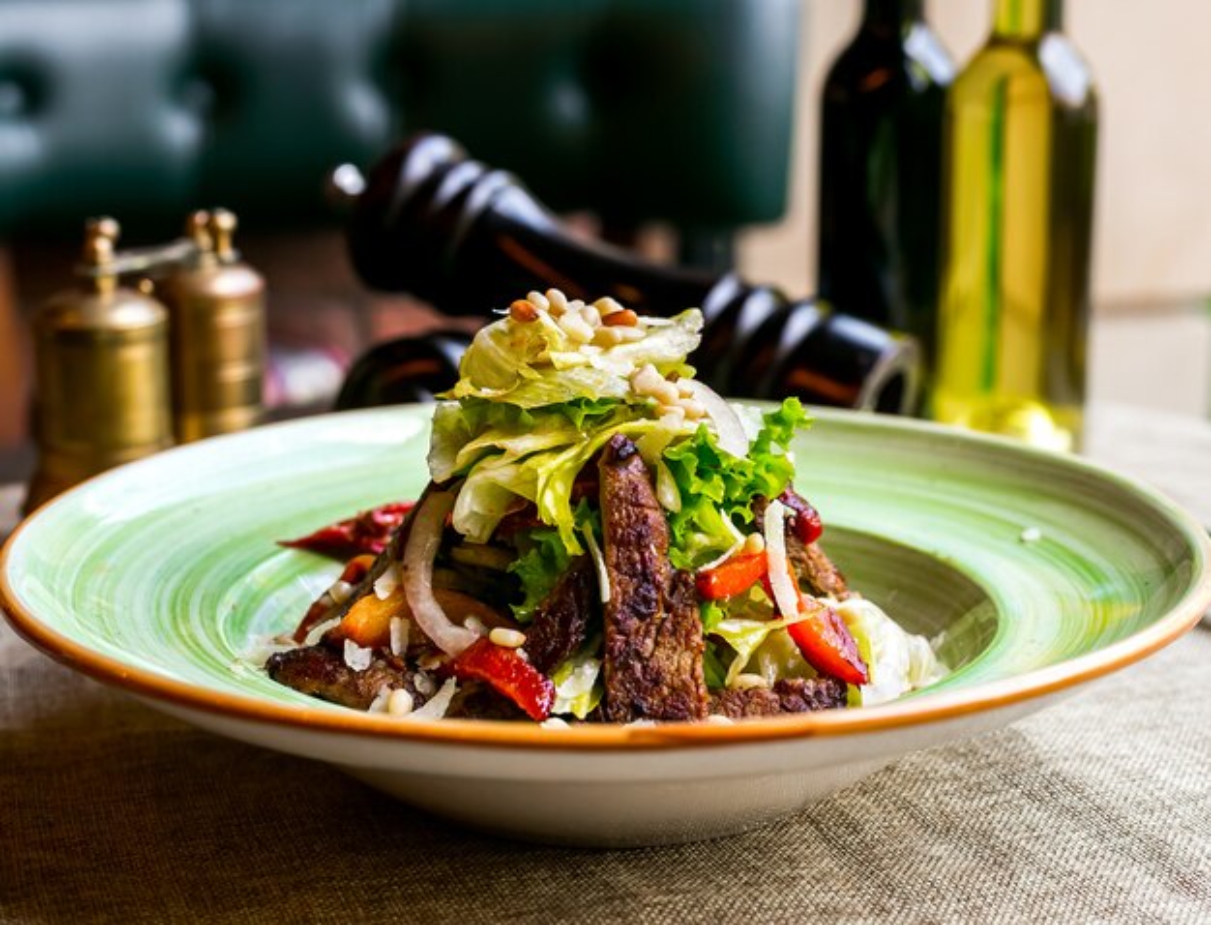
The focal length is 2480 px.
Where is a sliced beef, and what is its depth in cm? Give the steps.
Pixel: (645, 602)
Edge pixels: (620, 434), (662, 718)
Size in pixels = √((662 - 620)² + (718 - 434)²) = 287 px
Actual size ≈ 6.3 cm
Distance from the camera = focal length · actual size / size in pixels = 2480 · 6.3 / 287 = 54.4 cm
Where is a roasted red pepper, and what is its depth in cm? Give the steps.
Pixel: (354, 533)
Edge pixels: (279, 544), (414, 506)
Size in pixels = √((414 - 279)² + (544 - 506)²) = 140 px
Actual size ≈ 3.7 cm
Distance from the camera = focal length · actual size / size in pixels = 2480 · 3.7 / 140 = 65.5 cm
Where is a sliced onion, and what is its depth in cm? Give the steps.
Pixel: (424, 575)
Edge pixels: (424, 500), (445, 653)
Size in pixels = √((445 - 424)² + (653 - 500)²) = 154 px
Actual size ≈ 3.6 cm
Distance from the camera = focal length · actual size / size in pixels = 2480 · 3.6 / 154 = 58.0 cm
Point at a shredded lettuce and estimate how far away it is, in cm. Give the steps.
Pixel: (565, 360)
Edge pixels: (459, 374), (697, 345)
Size in pixels = √((697 - 459)² + (374 - 345)²) = 240 px
Actual size ≈ 5.5 cm
Distance from the camera = focal length · actual size / size in pixels = 2480 · 5.5 / 240 = 56.8 cm
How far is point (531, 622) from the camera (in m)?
0.557
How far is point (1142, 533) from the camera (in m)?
0.592
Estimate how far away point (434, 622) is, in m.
0.563
